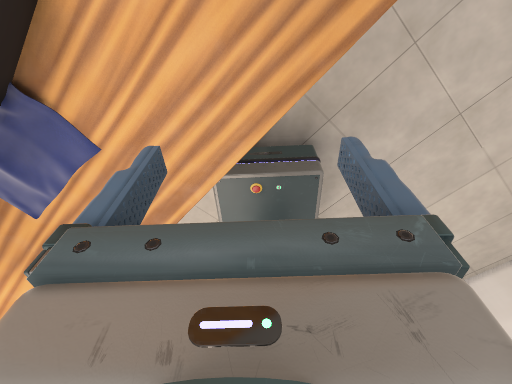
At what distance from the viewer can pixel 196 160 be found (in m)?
0.397

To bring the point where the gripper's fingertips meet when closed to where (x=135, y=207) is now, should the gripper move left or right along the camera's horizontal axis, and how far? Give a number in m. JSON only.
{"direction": "left", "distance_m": 0.056}

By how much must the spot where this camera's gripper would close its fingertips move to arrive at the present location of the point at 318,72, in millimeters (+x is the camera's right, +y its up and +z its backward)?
(82, 128, -160)

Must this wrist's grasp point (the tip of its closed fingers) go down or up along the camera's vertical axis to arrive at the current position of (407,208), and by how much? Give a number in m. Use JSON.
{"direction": "down", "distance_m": 0.030}

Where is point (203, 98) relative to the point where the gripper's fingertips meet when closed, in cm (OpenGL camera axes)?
(-6.7, 10.2, -17.9)

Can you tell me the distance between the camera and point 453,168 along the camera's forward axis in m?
1.267

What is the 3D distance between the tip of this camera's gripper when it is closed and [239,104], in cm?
20.8

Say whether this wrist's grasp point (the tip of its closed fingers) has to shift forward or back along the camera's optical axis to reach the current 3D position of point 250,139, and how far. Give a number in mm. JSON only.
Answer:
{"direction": "forward", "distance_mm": 214}

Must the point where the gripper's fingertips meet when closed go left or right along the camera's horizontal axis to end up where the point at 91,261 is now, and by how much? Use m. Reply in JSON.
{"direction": "left", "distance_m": 0.041}

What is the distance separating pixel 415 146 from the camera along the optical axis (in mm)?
1196

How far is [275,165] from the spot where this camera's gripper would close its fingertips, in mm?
864

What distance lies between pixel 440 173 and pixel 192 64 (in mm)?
1399

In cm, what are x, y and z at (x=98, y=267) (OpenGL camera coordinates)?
(-4.2, -2.0, -6.7)

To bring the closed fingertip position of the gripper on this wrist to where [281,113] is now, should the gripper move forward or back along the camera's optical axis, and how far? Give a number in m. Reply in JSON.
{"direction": "forward", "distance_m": 0.191}

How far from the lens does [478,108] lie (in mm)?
1090

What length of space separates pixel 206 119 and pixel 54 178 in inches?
10.89

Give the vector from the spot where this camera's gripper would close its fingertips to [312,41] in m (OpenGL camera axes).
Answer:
(0.070, 0.155, -0.140)

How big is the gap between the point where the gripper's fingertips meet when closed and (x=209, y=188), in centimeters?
27.7

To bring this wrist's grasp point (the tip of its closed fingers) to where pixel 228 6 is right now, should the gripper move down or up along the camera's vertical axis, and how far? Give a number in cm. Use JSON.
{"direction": "up", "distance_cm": 18.2}

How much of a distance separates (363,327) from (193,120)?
0.351m
